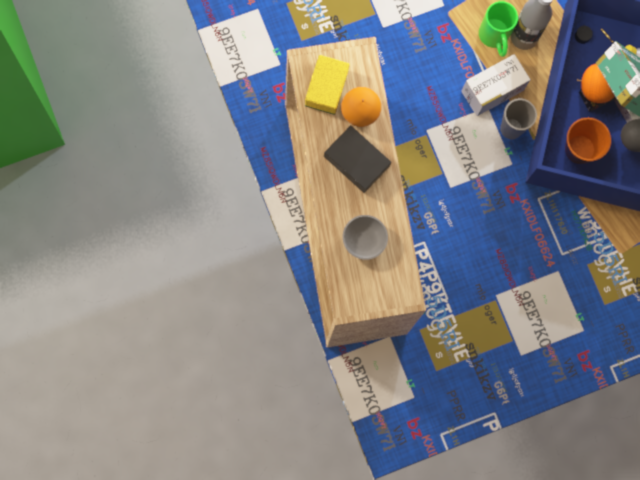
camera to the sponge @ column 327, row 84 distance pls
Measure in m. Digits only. 2.35
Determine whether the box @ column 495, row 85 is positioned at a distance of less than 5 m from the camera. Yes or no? Yes.
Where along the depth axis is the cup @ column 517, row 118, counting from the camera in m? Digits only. 2.72
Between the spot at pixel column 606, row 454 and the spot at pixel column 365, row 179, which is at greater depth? spot at pixel column 606, row 454
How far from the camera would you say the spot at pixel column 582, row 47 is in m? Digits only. 2.77
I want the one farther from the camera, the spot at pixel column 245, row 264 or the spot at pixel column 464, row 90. spot at pixel column 245, row 264
